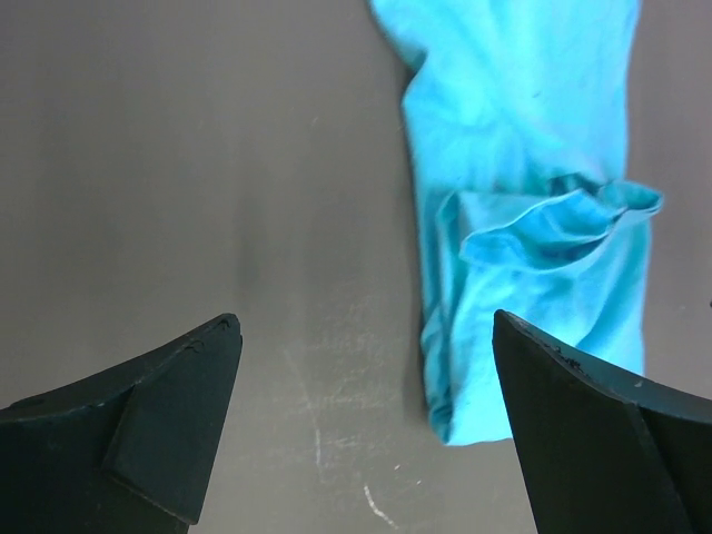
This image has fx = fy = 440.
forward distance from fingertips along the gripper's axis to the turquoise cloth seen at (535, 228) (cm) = 11.2
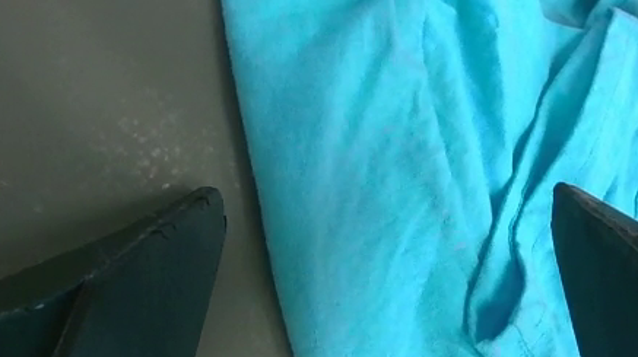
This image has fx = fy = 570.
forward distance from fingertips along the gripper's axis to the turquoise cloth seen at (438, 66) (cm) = 5.6
